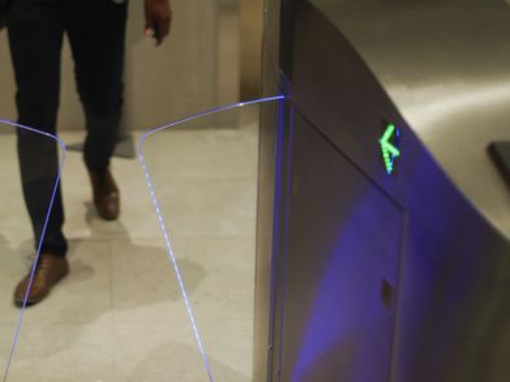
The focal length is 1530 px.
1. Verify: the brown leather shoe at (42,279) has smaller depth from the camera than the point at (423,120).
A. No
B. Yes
A.
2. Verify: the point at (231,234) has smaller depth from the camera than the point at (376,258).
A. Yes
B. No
B.
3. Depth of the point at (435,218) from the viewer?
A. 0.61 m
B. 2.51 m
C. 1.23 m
B.
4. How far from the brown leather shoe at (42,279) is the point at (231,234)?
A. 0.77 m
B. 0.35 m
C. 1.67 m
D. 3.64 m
A.
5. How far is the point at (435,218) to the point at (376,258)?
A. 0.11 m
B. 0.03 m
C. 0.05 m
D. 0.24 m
D.
